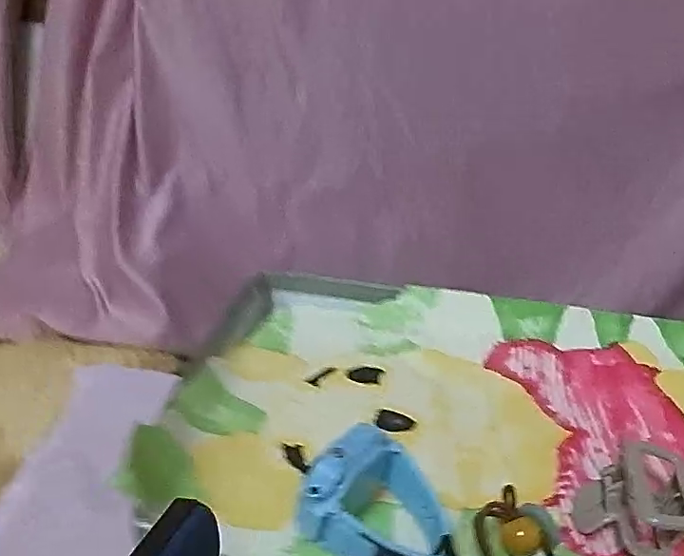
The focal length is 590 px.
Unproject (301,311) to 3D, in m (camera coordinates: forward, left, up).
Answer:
(0.403, 0.028, -0.023)

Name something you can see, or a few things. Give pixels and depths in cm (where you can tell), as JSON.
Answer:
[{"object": "yellow-bead cord bracelet", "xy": [517, 533]}, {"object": "pink curtain", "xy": [423, 10], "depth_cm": 90.3}, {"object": "blue watch", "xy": [348, 494], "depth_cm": 21.7}]

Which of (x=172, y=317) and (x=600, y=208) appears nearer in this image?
(x=172, y=317)

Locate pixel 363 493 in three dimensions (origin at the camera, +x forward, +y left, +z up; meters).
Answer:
(0.237, -0.007, -0.091)

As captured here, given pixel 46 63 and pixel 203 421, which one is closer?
pixel 203 421

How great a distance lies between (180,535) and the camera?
9.4 cm

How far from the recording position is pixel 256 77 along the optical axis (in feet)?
3.013

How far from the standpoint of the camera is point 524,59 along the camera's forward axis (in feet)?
3.010

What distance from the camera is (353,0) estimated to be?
2.944 feet

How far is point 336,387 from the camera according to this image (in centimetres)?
34.0

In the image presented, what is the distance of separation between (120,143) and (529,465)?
2.624ft

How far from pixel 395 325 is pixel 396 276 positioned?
621 mm

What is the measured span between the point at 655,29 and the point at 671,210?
0.342m

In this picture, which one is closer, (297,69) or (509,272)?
(297,69)

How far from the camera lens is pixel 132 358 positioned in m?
0.724

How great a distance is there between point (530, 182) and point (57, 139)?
0.843m

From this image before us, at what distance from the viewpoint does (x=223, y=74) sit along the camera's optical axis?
90.9cm

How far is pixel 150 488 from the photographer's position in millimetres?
202
